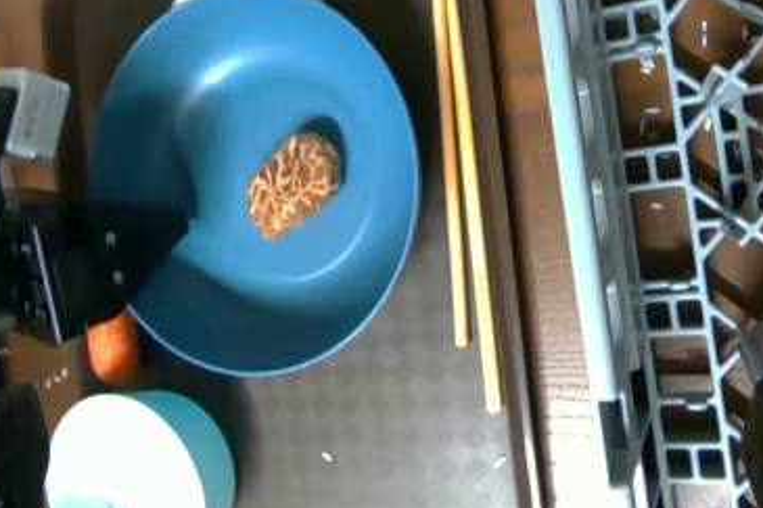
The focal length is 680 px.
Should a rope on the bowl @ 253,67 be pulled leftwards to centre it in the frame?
no
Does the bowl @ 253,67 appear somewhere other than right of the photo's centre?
yes
